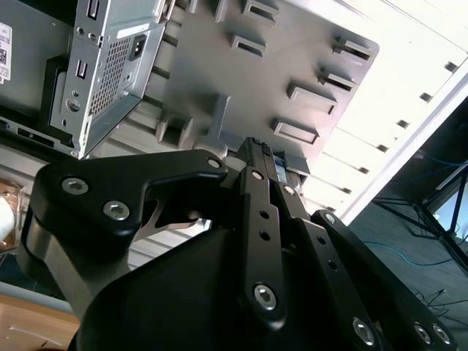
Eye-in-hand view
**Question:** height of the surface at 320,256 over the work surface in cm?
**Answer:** 29.3

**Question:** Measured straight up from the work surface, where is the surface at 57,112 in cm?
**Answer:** 16.2

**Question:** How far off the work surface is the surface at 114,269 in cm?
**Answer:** 30.6

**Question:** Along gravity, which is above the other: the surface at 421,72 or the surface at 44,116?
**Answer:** surface at 44,116

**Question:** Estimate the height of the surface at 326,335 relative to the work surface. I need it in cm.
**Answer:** 31.6

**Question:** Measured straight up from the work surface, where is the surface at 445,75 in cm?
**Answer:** 0.0

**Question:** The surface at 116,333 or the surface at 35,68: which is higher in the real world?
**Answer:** surface at 116,333

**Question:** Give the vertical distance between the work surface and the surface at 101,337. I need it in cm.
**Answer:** 32.6

